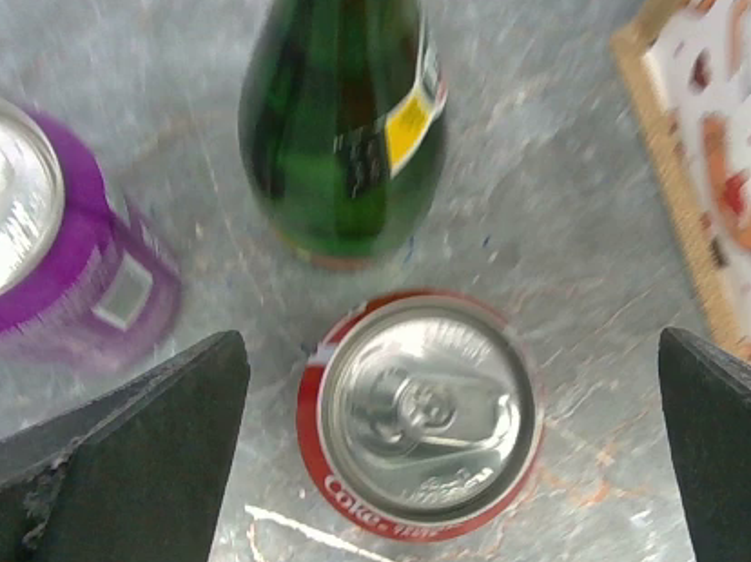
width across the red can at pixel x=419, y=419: 5.9cm.
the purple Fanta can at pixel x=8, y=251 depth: 16.5cm.
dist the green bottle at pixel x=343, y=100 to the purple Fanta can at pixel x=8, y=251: 8.7cm.
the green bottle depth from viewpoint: 16.8cm.
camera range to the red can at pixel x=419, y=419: 16.9cm.
